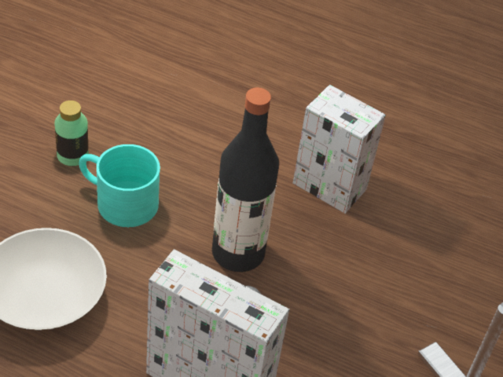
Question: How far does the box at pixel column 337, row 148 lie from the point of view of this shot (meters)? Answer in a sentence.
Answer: The box at pixel column 337, row 148 is at a depth of 1.5 m.

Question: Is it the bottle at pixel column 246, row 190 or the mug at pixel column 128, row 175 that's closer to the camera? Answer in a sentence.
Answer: Checking the bottle at pixel column 246, row 190 against the mug at pixel column 128, row 175, the one with less depth is the bottle.

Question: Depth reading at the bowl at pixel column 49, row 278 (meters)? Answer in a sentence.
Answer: Looking through the camera, the bowl at pixel column 49, row 278 is about 1.4 m away.

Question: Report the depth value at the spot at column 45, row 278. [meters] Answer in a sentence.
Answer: The range from the camera to the spot at column 45, row 278 is 1.4 m.

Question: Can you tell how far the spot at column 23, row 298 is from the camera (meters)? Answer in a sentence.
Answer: The estimated depth of the spot at column 23, row 298 from the camera is 1.4 m.

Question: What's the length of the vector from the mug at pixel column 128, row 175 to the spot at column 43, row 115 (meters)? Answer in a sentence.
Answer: The estimated distance from the spot at column 43, row 115 to the mug at pixel column 128, row 175 is 0.2 m.

